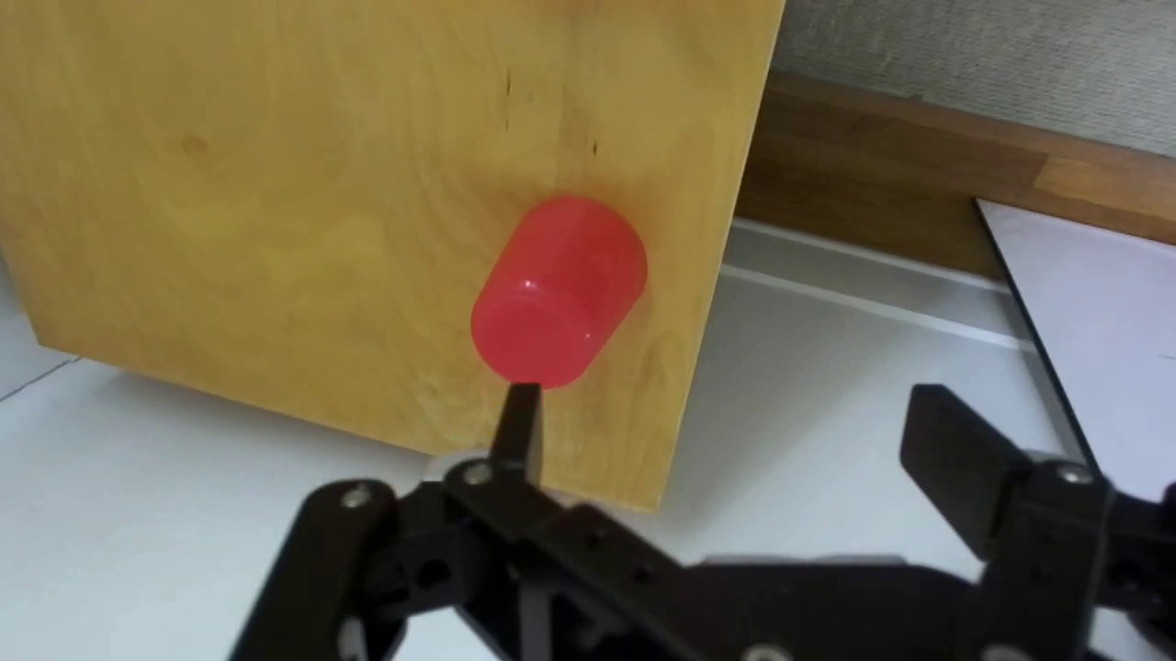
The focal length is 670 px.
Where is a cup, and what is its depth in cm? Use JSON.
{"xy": [560, 289], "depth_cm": 28.8}
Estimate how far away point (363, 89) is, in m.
0.347
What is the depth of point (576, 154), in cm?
33.4
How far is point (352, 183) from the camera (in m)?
0.377
